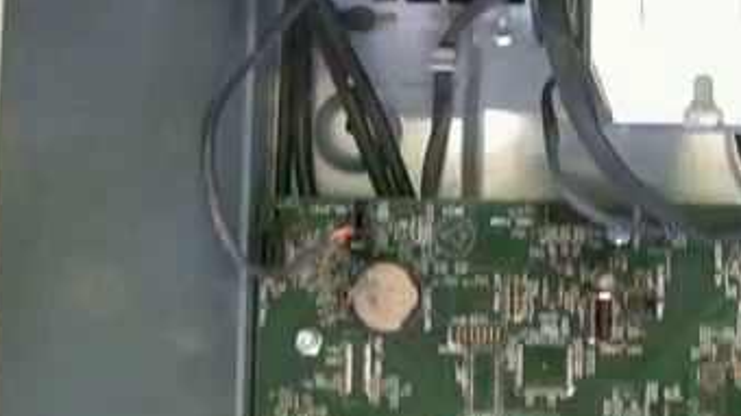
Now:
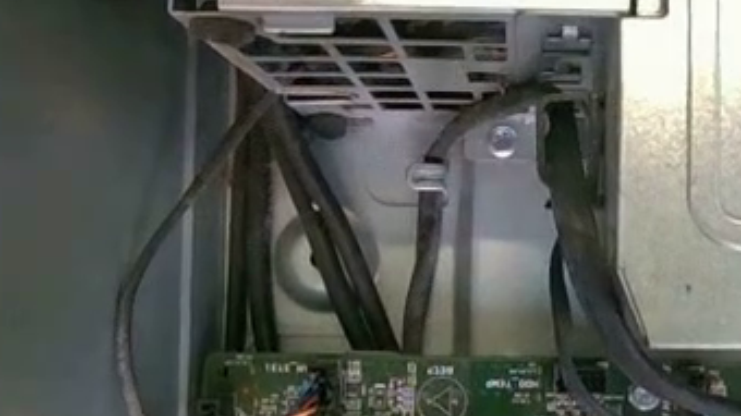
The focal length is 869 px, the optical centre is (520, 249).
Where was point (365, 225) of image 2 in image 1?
[390, 102]
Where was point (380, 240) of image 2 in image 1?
[402, 115]
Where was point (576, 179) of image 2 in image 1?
[561, 14]
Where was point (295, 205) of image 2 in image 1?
[333, 81]
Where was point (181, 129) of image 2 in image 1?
[245, 11]
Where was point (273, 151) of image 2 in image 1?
[315, 37]
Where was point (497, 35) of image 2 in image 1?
out of view
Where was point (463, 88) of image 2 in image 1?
out of view
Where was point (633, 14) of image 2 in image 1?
out of view
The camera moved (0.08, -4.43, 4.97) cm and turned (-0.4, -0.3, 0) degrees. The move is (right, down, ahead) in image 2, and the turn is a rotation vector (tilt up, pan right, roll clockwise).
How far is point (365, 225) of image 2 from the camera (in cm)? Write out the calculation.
In image 1: (390, 102)
Lens distortion: small
Corrected for the turn = (390, 102) rotated by (0.4, 0.3, 0) degrees = (394, 96)
Parallax in y = 96 - 225 = -129 px
Pixels from centre = 96 - 249 = -153 px
Depth = (focal length * move down - pixels from centre * move ahead) / parallax = (869 * (-4.43) - (-153) * 4.97) / (-129) = (-3849.67 - (-760.41)) / (-129) = -3089.26 / (-129) = 23.9 cm
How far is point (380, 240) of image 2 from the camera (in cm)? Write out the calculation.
In image 1: (402, 115)
Lens distortion: small
Corrected for the turn = (402, 115) rotated by (0.4, 0.3, 0) degrees = (407, 109)
Parallax in y = 109 - 240 = -131 px
Pixels from centre = 109 - 249 = -140 px
Depth = (focal length * move down - pixels from centre * move ahead) / parallax = (869 * (-4.43) - (-140) * 4.97) / (-131) = (-3849.67 - (-695.8)) / (-131) = -3153.87 / (-131) = 24.1 cm
